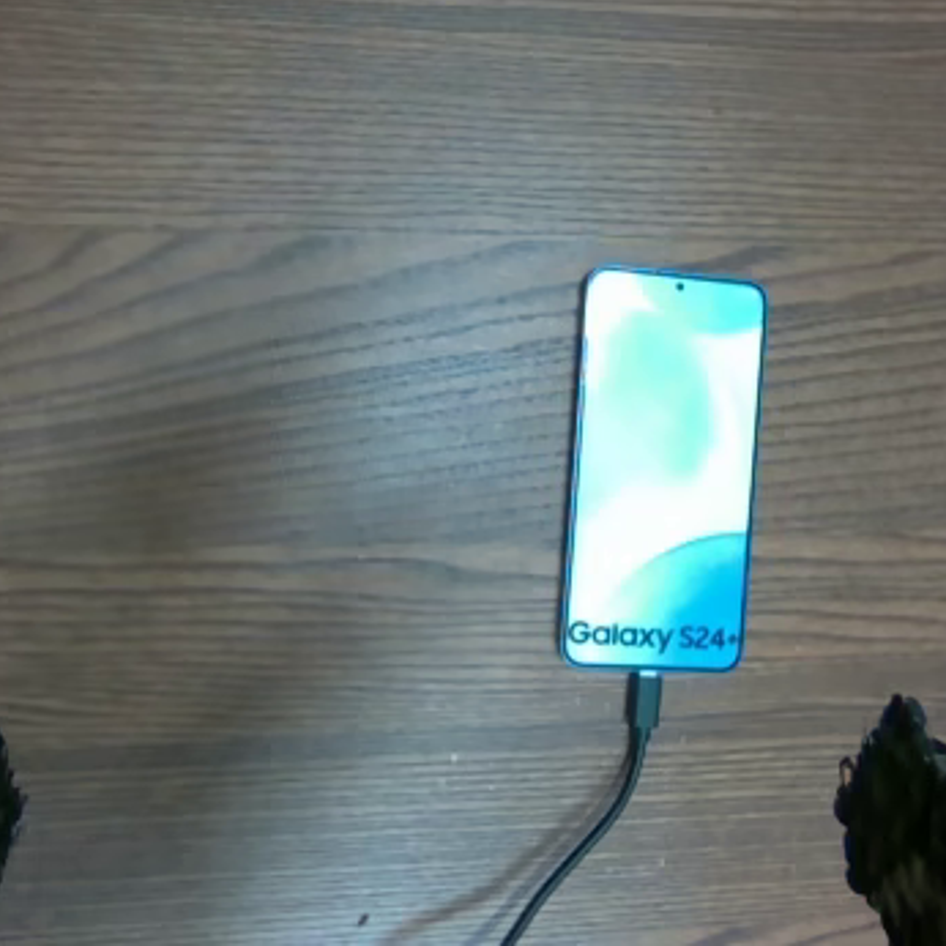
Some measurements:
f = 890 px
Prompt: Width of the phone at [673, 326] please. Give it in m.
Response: 0.08 m

